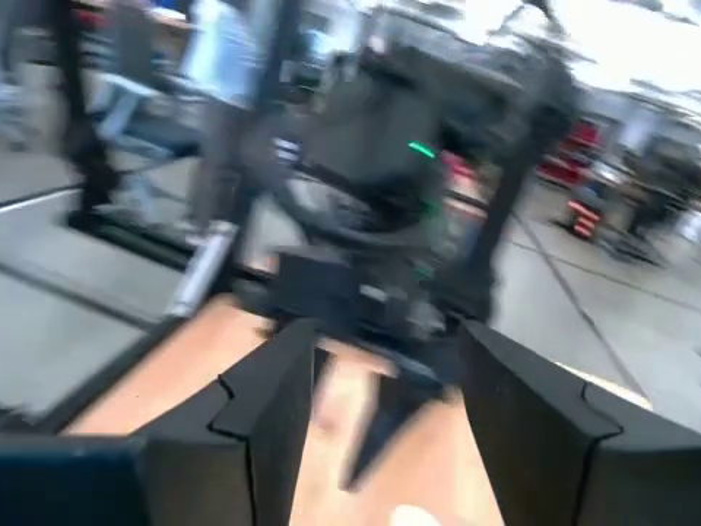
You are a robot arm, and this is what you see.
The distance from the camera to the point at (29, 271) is 2.011 m.
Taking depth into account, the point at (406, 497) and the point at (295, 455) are 0.452 m apart.
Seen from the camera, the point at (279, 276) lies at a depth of 0.237 m.
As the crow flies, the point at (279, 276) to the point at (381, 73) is 0.115 m.
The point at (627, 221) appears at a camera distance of 5.605 m.
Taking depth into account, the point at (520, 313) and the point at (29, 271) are 2.900 m apart.
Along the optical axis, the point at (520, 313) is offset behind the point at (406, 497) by 2.838 m.
